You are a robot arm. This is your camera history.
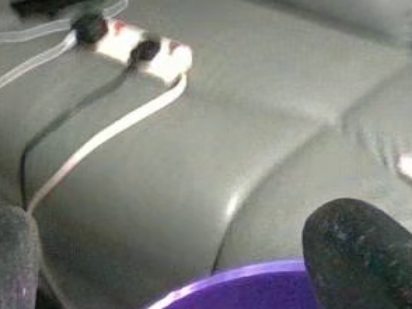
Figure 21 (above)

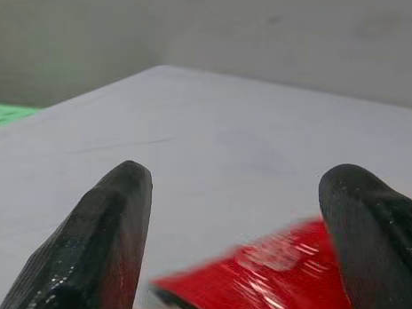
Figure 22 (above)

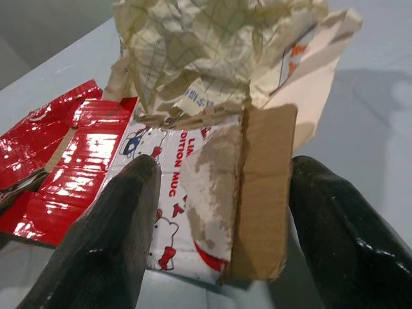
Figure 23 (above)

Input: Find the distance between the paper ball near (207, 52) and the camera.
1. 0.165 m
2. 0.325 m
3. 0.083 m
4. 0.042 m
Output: 1.
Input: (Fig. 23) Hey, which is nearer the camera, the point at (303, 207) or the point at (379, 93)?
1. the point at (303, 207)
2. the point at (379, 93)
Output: 1.
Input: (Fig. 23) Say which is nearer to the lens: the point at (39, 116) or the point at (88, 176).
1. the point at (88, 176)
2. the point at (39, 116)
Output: 1.
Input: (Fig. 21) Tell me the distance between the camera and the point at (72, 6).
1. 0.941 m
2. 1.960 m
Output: 1.
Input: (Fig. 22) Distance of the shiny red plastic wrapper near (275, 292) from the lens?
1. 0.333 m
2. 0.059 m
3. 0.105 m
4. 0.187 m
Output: 4.
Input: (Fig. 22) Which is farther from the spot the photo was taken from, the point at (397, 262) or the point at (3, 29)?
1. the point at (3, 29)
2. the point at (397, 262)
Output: 1.
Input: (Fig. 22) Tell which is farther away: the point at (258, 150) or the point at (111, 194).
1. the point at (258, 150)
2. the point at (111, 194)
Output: 1.
